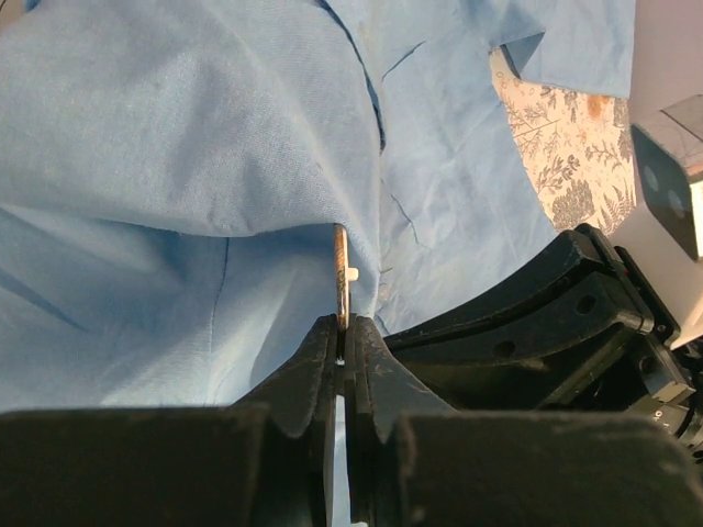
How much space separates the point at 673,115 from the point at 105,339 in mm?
244

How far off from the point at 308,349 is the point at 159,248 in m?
0.146

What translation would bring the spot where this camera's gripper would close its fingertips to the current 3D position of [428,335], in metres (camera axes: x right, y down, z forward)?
(0.034, 0.010, 0.047)

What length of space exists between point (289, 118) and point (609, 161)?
0.536m

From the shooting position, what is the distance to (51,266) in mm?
204

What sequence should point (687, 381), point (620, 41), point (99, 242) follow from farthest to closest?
point (620, 41)
point (99, 242)
point (687, 381)

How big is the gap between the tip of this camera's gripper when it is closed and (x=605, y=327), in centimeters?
8.6

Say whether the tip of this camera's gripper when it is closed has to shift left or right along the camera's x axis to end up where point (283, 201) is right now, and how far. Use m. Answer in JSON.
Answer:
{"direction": "left", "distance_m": 0.027}

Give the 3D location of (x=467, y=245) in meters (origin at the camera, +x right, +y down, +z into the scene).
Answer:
(0.096, -0.015, 0.393)

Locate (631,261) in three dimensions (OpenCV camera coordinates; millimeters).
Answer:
(106, -1, 177)

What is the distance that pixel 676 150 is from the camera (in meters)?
0.141

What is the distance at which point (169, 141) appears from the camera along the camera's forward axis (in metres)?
0.195

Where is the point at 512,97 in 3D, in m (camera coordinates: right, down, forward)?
(0.153, -0.158, 0.449)

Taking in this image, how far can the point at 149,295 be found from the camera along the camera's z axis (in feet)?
0.745

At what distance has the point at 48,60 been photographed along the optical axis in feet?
0.592

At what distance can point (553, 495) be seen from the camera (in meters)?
0.029

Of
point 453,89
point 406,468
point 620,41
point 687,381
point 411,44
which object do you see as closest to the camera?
point 406,468

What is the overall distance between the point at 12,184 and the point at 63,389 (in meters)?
0.090

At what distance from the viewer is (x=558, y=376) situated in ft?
0.564

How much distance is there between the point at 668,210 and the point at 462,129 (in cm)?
25.8

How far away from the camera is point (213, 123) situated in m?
0.200

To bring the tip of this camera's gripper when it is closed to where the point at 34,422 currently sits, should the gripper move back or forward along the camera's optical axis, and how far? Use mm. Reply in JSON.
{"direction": "back", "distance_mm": 117}

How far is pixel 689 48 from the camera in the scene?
0.596 metres

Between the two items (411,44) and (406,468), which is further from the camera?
(411,44)

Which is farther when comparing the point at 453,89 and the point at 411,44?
the point at 453,89

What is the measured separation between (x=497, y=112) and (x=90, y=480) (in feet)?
1.491
